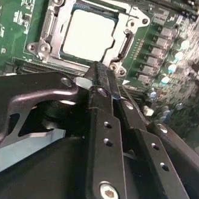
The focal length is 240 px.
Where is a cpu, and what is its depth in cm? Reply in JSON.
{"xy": [90, 35], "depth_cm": 22.2}
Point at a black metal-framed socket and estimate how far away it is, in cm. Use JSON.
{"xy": [49, 22], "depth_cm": 21.5}
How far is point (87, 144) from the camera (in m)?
0.080
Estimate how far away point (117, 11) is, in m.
0.215
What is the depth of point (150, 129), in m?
0.116
